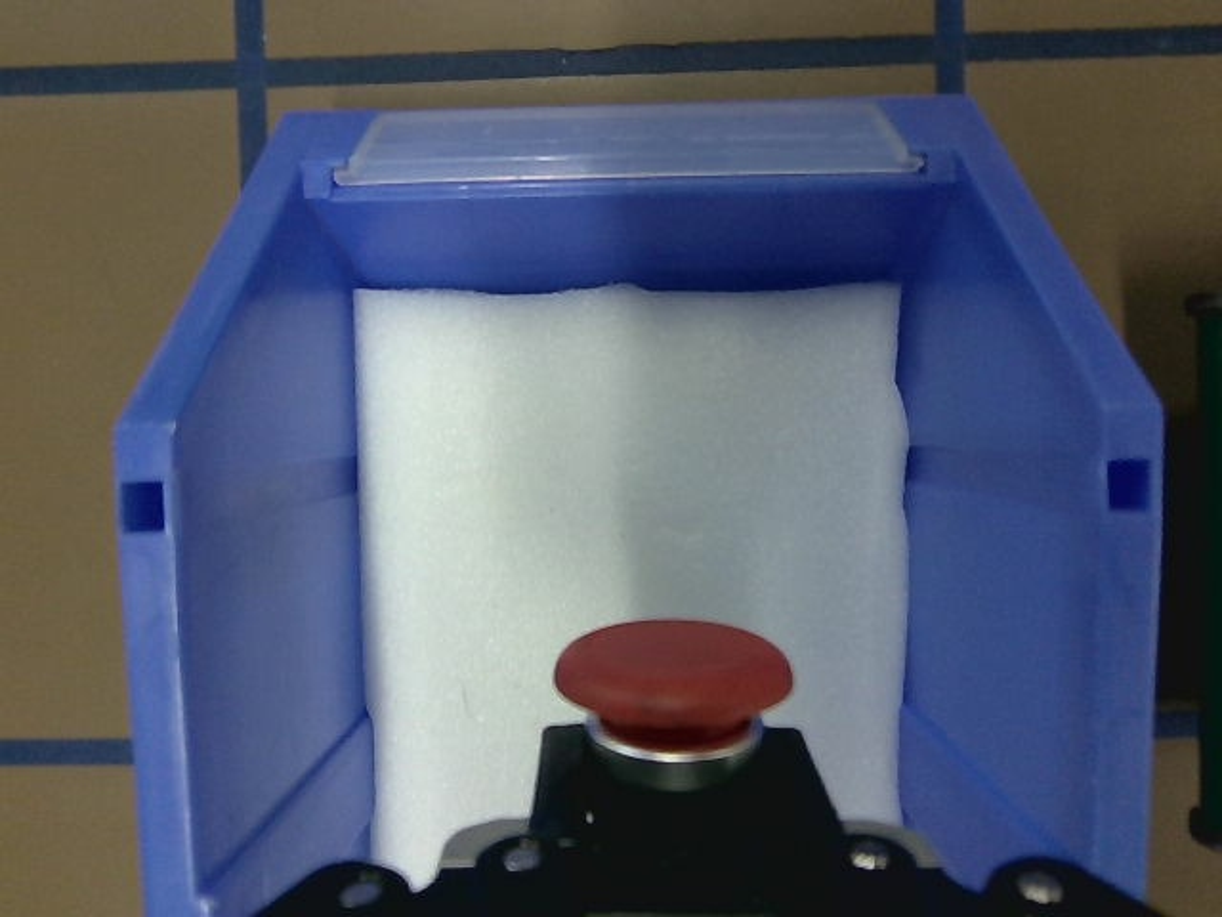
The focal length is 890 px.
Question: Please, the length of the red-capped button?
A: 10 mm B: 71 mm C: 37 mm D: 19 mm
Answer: C

